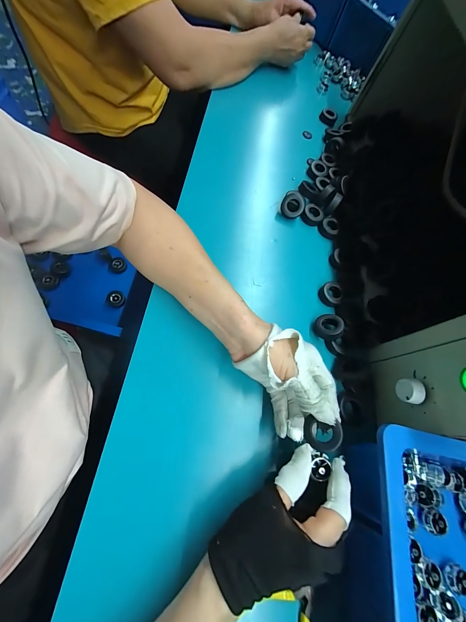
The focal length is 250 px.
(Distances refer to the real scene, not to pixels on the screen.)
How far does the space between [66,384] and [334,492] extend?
1.000 ft

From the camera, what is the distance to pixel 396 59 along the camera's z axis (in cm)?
46.8

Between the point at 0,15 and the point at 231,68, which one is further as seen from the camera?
the point at 0,15

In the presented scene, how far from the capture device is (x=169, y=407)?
31.7 cm

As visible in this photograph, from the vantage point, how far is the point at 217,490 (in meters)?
0.274

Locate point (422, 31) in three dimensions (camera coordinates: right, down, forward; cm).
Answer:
(32.5, -47.8, 42.6)

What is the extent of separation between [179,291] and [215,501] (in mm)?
232

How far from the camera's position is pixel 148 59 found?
0.450m

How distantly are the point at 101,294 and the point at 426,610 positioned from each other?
2.204 ft

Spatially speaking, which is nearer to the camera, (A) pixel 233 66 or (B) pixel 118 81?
(A) pixel 233 66

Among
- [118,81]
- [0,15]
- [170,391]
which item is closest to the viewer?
[170,391]

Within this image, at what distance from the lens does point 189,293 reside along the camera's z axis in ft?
0.908

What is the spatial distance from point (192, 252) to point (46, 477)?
0.283m

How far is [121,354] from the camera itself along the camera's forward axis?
0.441 metres

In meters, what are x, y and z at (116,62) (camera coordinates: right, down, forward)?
(-0.246, -0.523, 0.524)

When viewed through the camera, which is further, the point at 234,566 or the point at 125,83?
the point at 125,83

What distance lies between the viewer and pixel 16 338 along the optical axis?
0.742ft

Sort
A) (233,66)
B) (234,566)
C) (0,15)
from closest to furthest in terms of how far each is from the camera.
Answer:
(234,566), (233,66), (0,15)

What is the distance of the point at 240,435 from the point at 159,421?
10.2 centimetres

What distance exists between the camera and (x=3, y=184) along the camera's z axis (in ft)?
0.554

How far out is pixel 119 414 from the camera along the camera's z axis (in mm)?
299

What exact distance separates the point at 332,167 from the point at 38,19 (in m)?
0.615

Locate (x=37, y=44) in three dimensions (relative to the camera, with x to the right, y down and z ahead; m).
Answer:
(-0.395, -0.540, 0.504)
